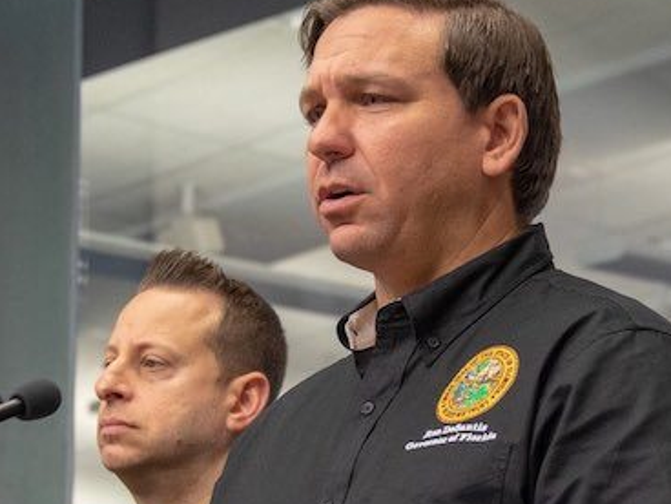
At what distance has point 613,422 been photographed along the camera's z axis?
5.43 ft

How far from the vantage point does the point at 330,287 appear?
464 centimetres

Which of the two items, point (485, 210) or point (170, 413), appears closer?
point (485, 210)

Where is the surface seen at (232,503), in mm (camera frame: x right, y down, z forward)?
(-91, 222, 1974)

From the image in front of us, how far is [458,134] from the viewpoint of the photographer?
1.96m

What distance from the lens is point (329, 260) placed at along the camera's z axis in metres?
4.55

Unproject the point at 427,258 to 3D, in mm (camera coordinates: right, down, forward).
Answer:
(81, 6, 1954)

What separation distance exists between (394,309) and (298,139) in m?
2.72

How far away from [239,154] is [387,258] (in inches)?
110

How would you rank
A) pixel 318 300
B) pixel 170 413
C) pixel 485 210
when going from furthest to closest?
pixel 318 300 → pixel 170 413 → pixel 485 210

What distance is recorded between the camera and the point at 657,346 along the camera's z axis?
172cm

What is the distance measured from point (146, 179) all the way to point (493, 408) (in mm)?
3211

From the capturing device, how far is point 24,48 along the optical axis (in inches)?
201

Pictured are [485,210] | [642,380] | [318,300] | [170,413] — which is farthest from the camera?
[318,300]

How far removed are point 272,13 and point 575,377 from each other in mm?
3105

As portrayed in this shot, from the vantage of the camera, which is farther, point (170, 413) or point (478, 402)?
point (170, 413)

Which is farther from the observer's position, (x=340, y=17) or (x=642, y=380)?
(x=340, y=17)

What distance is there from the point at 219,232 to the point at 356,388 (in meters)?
2.78

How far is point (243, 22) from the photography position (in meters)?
4.76

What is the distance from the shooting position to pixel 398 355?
191 cm

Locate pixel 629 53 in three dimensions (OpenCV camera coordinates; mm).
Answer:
(554, -373, 4145)

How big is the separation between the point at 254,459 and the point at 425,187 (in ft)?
0.98

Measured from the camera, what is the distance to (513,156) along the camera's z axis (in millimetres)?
1976
